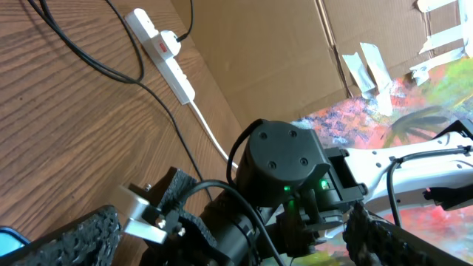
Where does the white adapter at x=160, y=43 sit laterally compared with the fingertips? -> left: 0.146 meters
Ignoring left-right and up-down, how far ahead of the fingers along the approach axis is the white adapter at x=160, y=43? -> 0.408 meters
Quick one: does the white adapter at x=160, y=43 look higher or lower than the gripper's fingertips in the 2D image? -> higher
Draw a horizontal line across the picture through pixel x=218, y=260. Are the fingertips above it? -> yes
